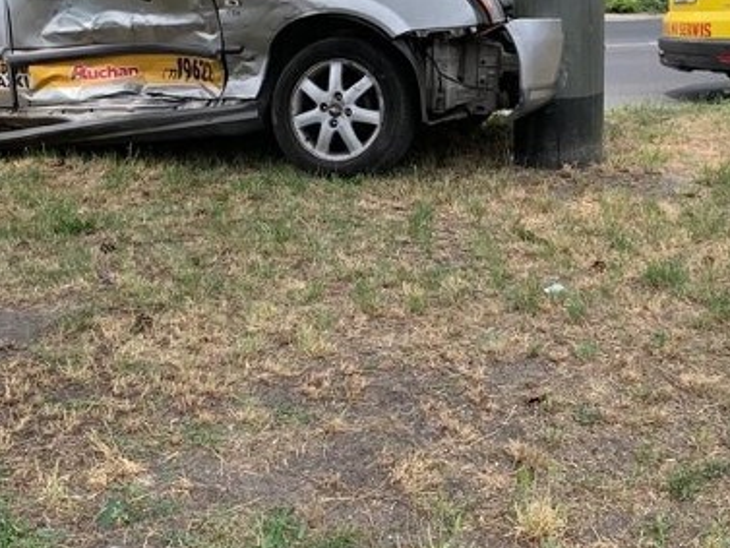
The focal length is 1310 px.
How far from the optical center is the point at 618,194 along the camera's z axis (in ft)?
20.4

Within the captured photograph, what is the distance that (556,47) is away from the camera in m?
6.42

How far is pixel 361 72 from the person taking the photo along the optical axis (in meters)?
6.48

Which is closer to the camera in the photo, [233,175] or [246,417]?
[246,417]

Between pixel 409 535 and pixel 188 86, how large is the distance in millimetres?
4061

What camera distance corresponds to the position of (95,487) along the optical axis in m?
3.36

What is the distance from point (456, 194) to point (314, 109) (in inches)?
35.3

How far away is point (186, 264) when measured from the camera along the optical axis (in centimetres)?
521

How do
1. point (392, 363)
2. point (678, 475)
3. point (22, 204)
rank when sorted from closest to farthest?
point (678, 475) < point (392, 363) < point (22, 204)

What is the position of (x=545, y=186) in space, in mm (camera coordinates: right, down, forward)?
(886, -429, 6388)

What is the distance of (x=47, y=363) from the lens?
4.18m

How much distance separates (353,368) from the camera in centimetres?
413

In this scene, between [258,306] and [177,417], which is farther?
[258,306]

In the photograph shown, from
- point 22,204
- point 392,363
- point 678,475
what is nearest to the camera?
point 678,475

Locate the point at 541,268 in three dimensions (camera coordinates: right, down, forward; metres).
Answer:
(0.69, -0.02, 5.11)

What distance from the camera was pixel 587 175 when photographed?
262 inches

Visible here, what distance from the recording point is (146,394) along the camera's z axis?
12.9 feet

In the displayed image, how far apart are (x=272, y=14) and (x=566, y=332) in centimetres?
280

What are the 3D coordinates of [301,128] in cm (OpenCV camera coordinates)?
(-32, -74, 662)

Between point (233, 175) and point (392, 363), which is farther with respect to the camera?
point (233, 175)

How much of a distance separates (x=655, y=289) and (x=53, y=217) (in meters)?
2.71

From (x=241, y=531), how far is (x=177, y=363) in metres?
1.10

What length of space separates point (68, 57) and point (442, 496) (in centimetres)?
437
